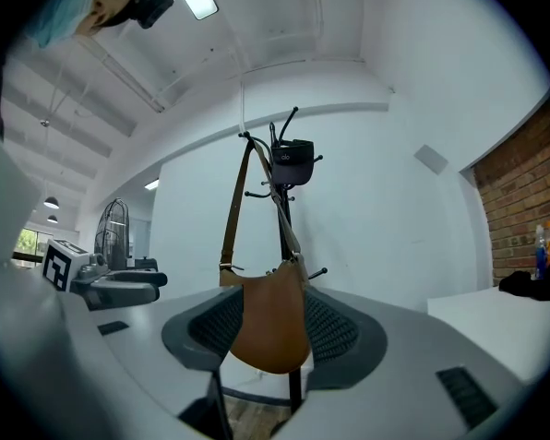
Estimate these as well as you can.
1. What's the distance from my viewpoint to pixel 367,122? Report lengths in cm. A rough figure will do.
82 cm.
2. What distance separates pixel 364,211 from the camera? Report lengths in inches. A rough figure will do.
28 in from the camera.
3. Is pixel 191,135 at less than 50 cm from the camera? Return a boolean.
False
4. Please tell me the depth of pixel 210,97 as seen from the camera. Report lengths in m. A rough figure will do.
Estimated at 1.22 m.
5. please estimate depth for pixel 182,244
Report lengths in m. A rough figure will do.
Estimated at 0.93 m.
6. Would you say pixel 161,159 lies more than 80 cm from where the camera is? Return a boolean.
True
